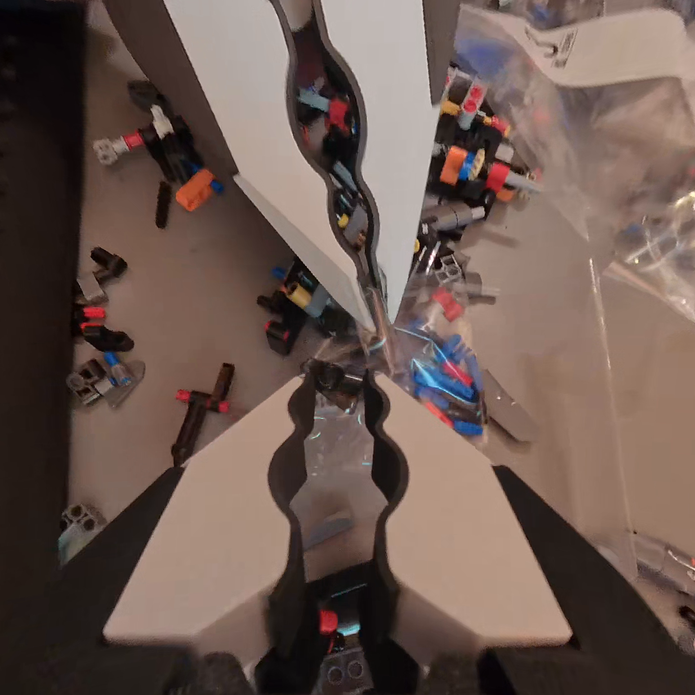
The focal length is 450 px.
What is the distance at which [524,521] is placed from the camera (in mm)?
78

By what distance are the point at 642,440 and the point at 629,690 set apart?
0.590 feet

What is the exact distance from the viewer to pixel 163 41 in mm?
128

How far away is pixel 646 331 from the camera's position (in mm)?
224

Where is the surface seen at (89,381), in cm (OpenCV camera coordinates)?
(-11.3, 1.7, 19.7)

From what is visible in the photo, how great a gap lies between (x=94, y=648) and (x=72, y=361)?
0.608 feet

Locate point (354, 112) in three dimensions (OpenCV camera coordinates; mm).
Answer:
(2, -65, 146)

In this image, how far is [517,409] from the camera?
20.1 centimetres

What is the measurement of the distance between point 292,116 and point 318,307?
0.253 feet

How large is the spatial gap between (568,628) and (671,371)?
200 millimetres

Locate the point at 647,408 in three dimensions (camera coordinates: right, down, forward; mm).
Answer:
(138, 31, 209)

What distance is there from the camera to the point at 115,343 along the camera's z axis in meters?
0.209

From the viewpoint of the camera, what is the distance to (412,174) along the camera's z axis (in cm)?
14.2

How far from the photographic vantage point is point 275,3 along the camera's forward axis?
12.7 centimetres

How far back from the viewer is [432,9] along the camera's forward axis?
129mm

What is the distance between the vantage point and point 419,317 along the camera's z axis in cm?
20.5
